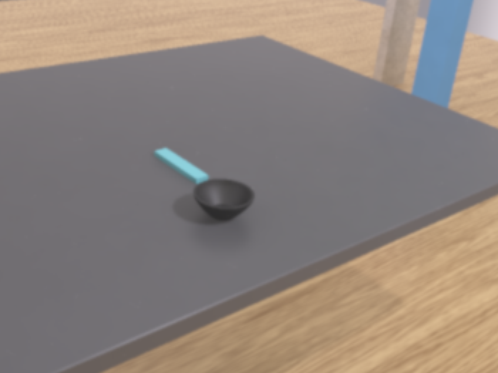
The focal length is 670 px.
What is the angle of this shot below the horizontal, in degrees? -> 28°
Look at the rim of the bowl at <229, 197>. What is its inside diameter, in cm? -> 8.3cm
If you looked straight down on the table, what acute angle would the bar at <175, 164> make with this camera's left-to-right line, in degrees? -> 49°
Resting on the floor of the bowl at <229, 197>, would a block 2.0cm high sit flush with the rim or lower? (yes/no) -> yes
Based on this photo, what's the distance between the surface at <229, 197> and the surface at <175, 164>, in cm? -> 14.3cm
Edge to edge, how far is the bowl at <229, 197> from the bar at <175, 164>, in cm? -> 6.0cm
